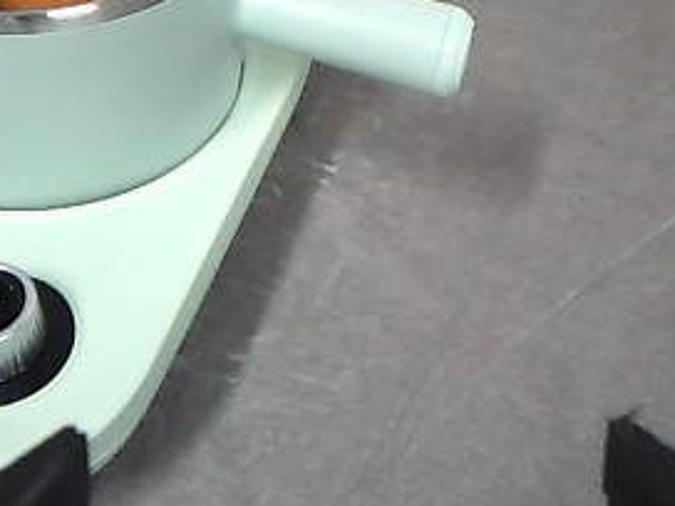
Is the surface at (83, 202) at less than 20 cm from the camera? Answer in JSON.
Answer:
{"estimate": false}
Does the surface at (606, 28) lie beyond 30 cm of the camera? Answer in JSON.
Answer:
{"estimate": true}
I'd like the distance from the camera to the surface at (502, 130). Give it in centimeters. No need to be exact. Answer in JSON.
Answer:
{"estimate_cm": 52}
